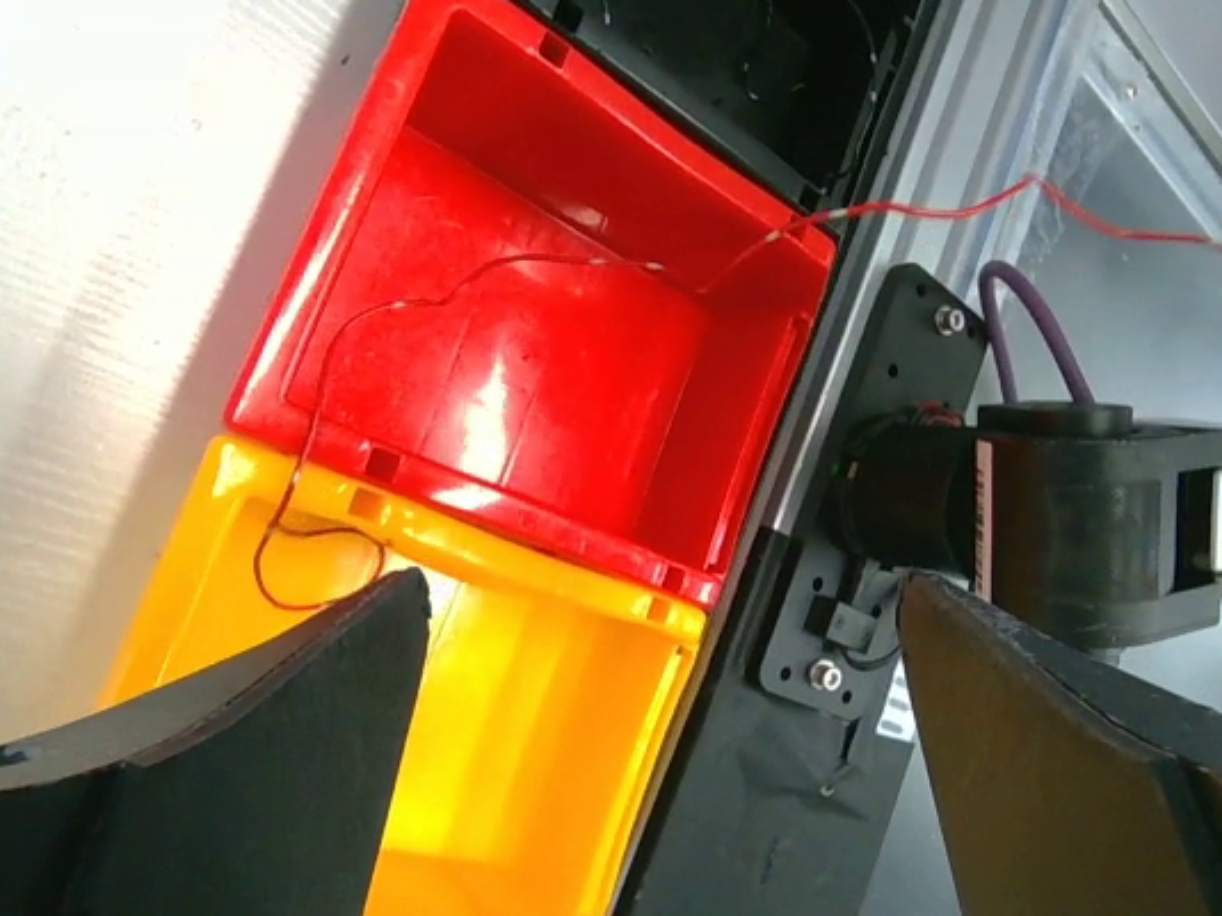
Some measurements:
> Edge to edge, how wide is the red bin located at (585, 410)?
11.6 cm.
> What distance is there between the black bin located at (773, 37) and the yellow bin located at (556, 665)?
25.3 cm.
